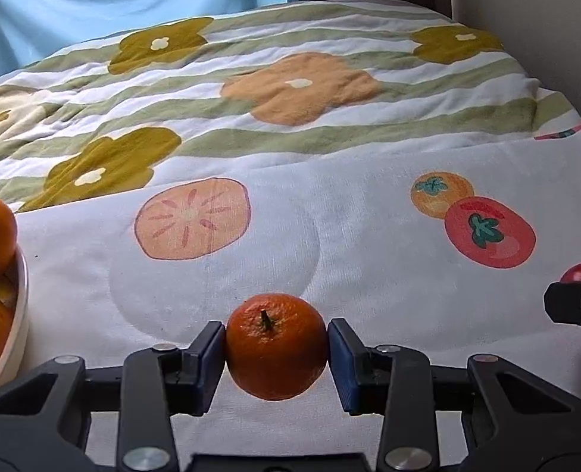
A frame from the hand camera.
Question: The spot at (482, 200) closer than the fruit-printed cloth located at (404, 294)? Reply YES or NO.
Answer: NO

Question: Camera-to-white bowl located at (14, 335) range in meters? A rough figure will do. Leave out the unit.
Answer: 0.19

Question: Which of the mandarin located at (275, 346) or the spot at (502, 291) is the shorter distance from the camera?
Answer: mandarin located at (275, 346)

